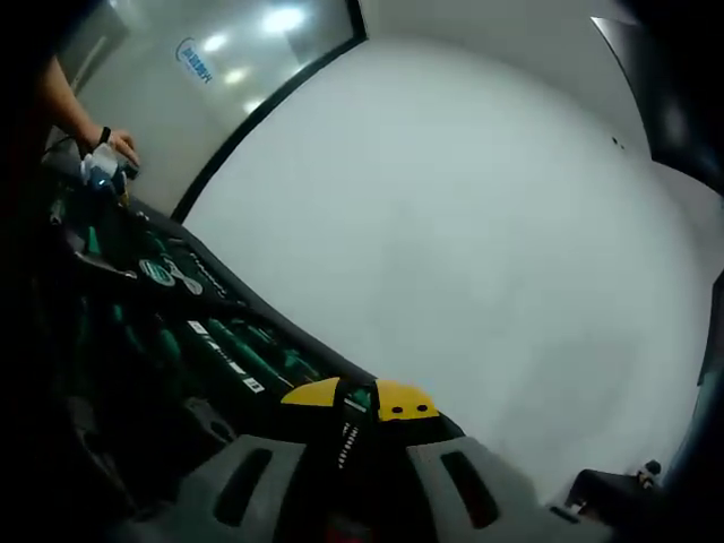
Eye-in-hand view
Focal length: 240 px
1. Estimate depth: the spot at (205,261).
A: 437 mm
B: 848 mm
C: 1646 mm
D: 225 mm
A
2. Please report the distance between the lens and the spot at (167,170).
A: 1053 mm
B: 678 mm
B
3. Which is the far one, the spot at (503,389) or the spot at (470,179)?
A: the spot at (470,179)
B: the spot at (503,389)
A
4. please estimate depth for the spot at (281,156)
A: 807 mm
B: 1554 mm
A
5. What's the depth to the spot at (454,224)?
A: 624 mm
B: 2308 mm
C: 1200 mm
A
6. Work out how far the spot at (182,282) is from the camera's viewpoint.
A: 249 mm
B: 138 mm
A
